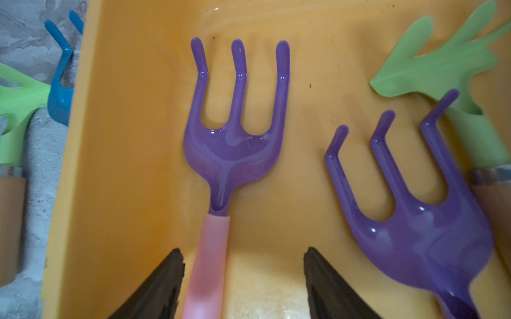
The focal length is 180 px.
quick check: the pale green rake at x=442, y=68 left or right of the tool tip right
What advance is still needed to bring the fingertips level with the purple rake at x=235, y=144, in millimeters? 48 millimeters
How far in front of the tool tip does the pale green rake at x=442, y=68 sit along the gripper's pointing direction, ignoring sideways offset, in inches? 2.4 inches
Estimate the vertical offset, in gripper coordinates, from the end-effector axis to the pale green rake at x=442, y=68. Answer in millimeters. up 84 millimeters
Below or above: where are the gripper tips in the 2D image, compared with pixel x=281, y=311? above
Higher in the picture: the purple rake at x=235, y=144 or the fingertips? the purple rake at x=235, y=144
